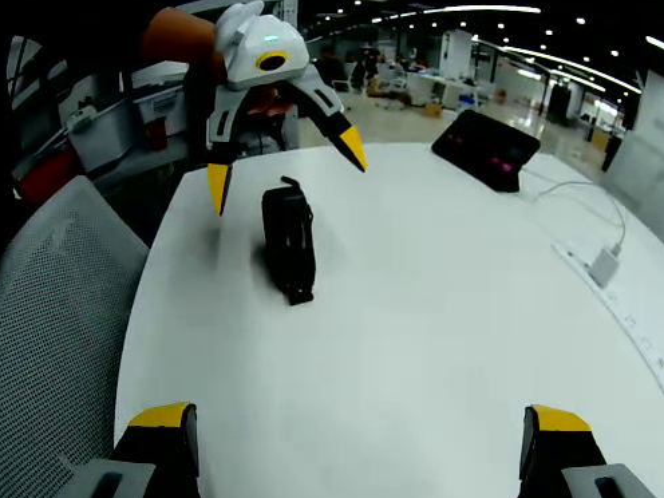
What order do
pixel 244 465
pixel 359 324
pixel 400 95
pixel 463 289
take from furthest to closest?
pixel 400 95
pixel 463 289
pixel 359 324
pixel 244 465

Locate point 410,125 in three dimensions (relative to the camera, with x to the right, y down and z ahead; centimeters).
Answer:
(94.6, -157.5, 323.0)

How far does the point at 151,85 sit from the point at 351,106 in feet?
11.324

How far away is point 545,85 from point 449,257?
6.177 meters

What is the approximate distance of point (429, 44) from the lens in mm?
4275

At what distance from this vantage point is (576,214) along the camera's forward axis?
0.425 meters

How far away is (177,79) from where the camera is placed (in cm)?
92.8

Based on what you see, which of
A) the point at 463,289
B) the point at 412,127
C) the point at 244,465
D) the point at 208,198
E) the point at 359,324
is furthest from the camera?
the point at 412,127

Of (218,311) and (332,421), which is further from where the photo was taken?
(218,311)

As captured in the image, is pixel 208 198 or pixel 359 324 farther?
pixel 208 198

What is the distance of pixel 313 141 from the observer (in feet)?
9.352

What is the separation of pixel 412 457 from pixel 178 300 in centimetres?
26.8

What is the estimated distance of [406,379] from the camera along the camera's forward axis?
0.663 ft

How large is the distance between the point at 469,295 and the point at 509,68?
19.946ft

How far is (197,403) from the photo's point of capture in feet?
0.608

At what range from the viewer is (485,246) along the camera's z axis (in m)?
0.332

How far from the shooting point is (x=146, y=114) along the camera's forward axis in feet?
3.039

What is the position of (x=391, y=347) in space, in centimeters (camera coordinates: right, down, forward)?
(5.0, 8.4, 22.7)

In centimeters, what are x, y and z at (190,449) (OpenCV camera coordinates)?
(-5.2, 6.8, 7.2)

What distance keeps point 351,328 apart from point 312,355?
4.3 cm

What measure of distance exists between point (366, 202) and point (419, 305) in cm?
20.0

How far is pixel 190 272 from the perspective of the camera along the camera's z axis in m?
0.306
